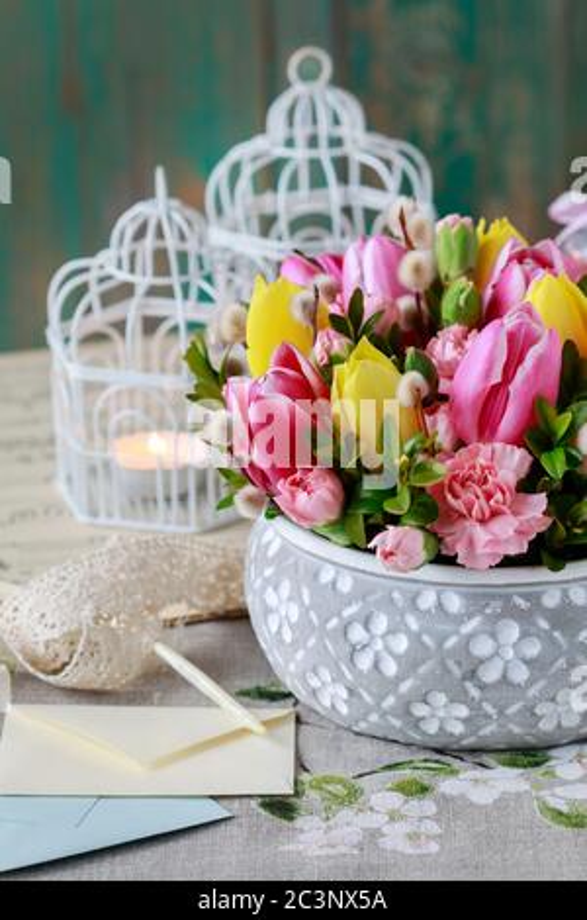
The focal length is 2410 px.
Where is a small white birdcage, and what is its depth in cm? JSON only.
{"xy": [134, 372], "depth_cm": 114.6}
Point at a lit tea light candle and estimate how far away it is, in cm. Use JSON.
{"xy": [157, 462], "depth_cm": 115.2}
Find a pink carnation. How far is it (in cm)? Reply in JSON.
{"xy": [488, 506], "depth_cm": 80.5}
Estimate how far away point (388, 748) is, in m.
0.878
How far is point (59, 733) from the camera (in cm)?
89.1
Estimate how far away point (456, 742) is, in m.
0.864
